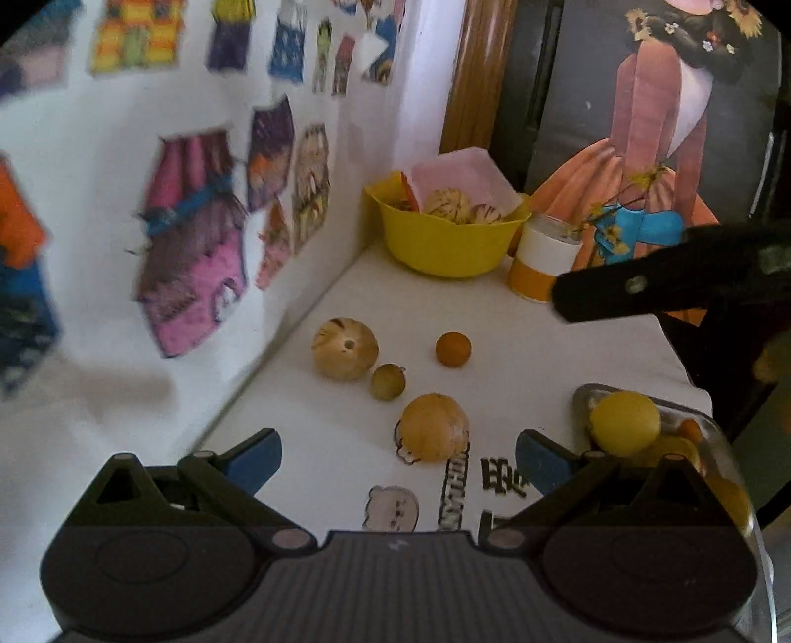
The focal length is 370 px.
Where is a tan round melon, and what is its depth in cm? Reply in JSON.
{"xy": [435, 427], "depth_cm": 22.7}
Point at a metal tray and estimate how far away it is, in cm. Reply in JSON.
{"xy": [586, 398], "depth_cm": 30.5}
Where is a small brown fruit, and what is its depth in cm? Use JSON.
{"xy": [454, 349], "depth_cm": 31.9}
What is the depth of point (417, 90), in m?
0.469
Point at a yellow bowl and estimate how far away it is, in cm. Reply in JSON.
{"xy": [438, 246], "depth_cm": 40.8}
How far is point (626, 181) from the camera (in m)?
0.626
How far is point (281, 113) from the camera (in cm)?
17.8
